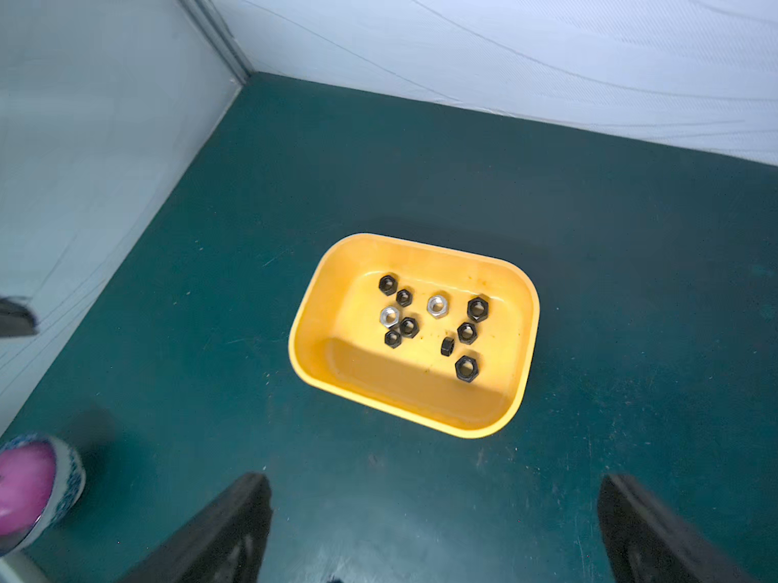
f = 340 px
Distance from the claw tips to the silver nut at [436, 303] is estimated at 0.326m.
From the end effector fingertips to the larger black nut at [466, 328] it is 0.308m.
